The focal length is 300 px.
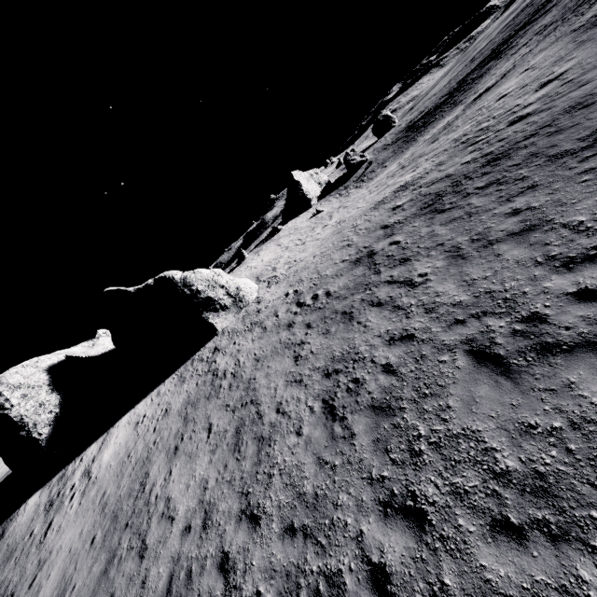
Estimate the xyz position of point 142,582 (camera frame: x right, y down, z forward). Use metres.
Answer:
(-4.25, 7.73, 8.12)

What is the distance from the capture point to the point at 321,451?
7184 millimetres

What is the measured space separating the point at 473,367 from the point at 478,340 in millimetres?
667

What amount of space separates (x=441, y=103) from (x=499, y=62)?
11201 mm

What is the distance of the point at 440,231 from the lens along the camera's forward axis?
10.8 m

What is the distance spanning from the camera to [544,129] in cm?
1078

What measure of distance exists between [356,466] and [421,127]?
51046 mm

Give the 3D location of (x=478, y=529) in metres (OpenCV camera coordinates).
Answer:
(2.46, 3.15, 4.07)

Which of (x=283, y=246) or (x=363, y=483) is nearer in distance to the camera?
(x=363, y=483)

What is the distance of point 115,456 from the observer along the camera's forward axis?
16250 mm

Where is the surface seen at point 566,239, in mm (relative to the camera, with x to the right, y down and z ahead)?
(5826, -1287, 6484)

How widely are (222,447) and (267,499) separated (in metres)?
3.71

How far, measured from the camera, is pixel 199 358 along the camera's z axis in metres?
20.0

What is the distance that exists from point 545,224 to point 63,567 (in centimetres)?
1969

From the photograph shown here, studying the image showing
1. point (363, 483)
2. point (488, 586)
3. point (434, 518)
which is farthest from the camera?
point (363, 483)

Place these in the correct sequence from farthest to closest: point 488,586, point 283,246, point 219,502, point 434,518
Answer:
1. point 283,246
2. point 219,502
3. point 434,518
4. point 488,586

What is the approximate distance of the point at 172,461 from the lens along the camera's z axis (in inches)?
476

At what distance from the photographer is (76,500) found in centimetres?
1514

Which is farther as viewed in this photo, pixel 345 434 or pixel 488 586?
pixel 345 434

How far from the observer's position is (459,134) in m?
19.8

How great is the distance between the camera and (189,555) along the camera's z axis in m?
7.67

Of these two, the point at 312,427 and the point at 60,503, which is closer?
the point at 312,427

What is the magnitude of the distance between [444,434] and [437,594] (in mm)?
2198
